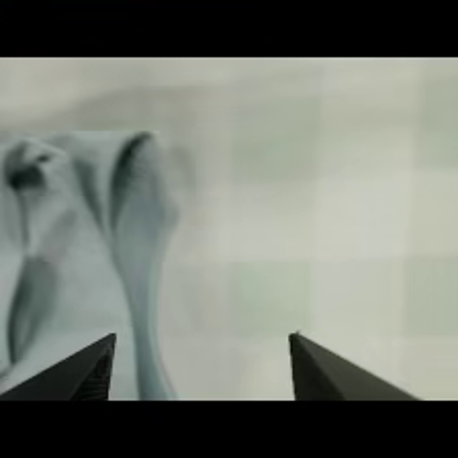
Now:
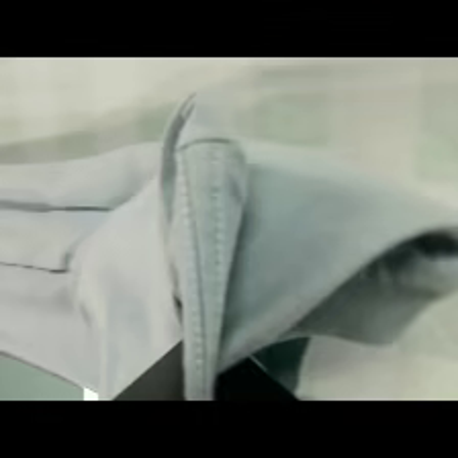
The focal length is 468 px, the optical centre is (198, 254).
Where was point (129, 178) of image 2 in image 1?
out of view
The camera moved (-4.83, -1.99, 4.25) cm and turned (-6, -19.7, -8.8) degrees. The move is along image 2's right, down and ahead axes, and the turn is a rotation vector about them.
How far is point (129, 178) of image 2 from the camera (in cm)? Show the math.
Match in image 1: out of view, so can't triangulate
Depth by eye ≈ 28.2 cm
